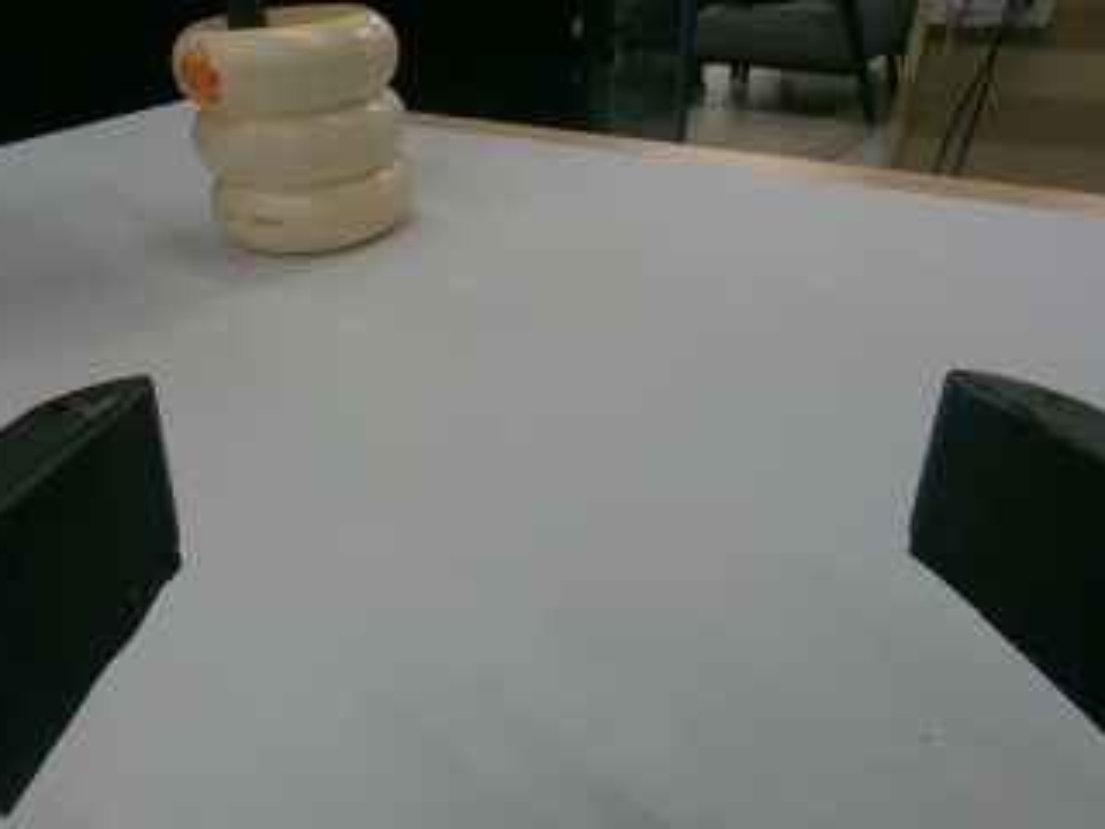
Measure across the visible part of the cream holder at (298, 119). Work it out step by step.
True size ≈ 9.6 cm
Opposite edges: (195, 140), (402, 119)
Size in pixels = √((402 − 195)² + (140 − 119)²) = 208 px
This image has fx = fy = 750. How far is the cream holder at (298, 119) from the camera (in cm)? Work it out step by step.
Depth = focal length × true size / size in pixels = 750 × 9.6 / 208 = 34.6 cm
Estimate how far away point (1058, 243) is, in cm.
32.2
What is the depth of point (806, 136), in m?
2.872
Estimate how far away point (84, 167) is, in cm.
54.5
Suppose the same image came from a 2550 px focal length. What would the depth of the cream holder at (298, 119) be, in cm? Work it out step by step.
Depth = focal length × true size / size in pixels = 2550 × 9.6 / 208 = 117.7 cm
